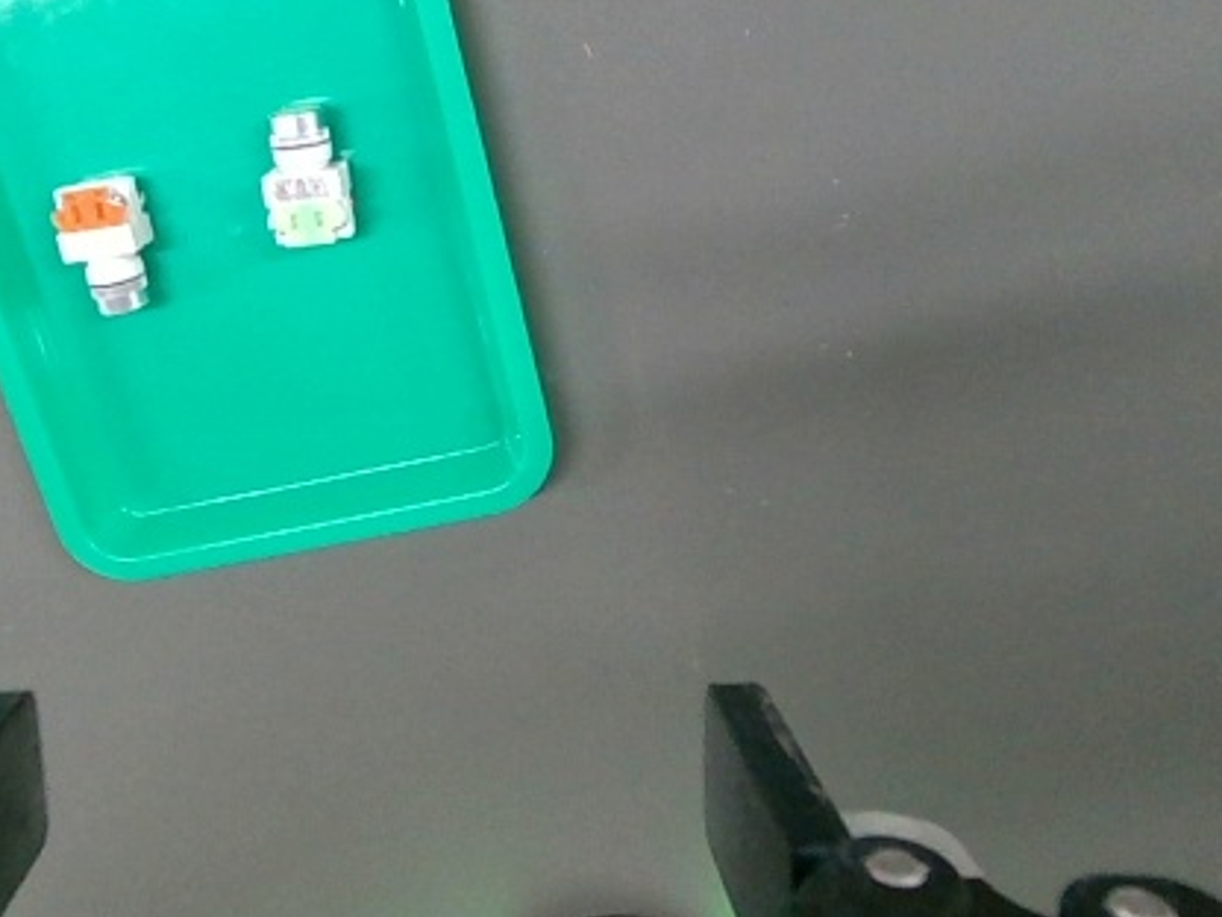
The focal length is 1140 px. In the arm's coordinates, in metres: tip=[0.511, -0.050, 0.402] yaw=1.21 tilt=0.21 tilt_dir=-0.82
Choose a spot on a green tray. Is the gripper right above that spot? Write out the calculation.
Green tray: at (312, 395)
Spot straight below the gripper: (502, 243)
Gap right in the image ~ -0.100 m
Gap up in the image ~ -0.086 m
Image right, in the arm's axes = (cos(yaw), sin(yaw)) = (cos(1.21), sin(1.21)) = (0.353, 0.936)
Image up, in the arm's axes = (-sin(yaw), cos(yaw)) = (-0.936, 0.353)
Move = gap right * image right + gap up * image up = -0.100 * (0.353, 0.936) + (-0.086) * (-0.936, 0.353) = (0.045, -0.124) m
New position = tip + move = (0.511, -0.050) + (0.045, -0.124) = (0.556, -0.174) m
Length of the move = sqrt(0.045**2 + (-0.124)**2) = 0.132 m
Lined up (within 0.02 m)? 0.132 >= 0.02, so no
